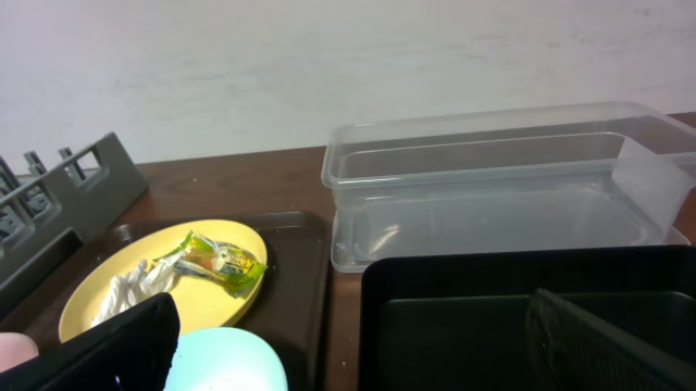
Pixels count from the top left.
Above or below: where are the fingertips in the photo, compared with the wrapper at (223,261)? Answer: The fingertips appear below the wrapper at (223,261) in the photo.
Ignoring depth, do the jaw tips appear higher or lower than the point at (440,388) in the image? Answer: In the image, the jaw tips appear higher than the point at (440,388).
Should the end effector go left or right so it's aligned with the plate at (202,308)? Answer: That's left.
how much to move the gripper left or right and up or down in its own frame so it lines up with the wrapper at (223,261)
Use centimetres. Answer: The sideways and vertical offset from the gripper's axis to the wrapper at (223,261) is 12.4 cm to the left and 13.8 cm down.
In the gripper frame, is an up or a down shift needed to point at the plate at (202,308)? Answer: In the gripper's own frame, the vertical direction toward the plate at (202,308) is down.
